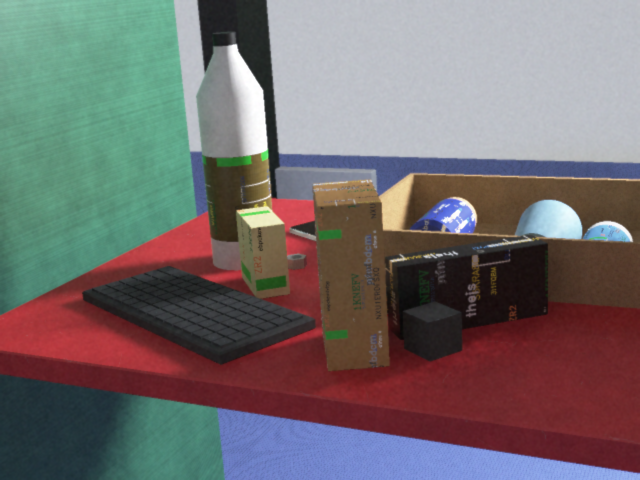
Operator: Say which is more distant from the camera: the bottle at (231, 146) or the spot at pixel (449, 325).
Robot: bottle at (231, 146)
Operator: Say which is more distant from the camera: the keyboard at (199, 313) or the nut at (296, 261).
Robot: nut
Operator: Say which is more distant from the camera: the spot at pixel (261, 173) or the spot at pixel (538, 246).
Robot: spot at pixel (261, 173)
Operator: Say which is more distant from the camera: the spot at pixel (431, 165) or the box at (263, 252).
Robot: spot at pixel (431, 165)
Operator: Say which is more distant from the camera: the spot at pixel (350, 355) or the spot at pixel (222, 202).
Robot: spot at pixel (222, 202)
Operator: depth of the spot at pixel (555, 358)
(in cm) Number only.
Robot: 93.7
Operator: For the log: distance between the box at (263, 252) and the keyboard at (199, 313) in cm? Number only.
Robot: 11.8
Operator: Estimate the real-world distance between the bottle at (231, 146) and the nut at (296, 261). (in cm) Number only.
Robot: 17.5
